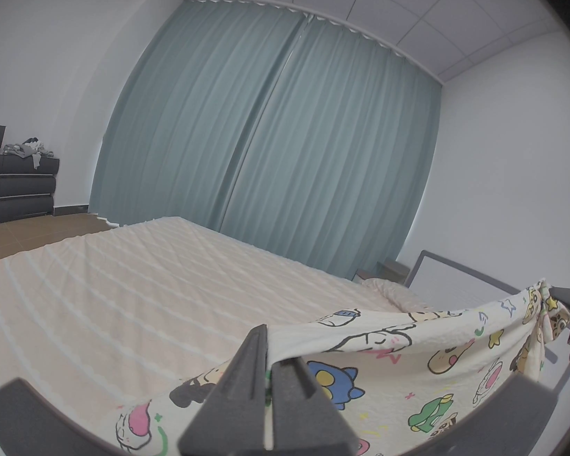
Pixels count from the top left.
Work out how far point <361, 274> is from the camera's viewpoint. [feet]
It's 5.5 feet away.
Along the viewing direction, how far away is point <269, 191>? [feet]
About 4.8 feet.
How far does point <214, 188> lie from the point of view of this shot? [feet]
4.6 feet or so.
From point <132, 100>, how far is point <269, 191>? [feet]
About 5.6 feet.
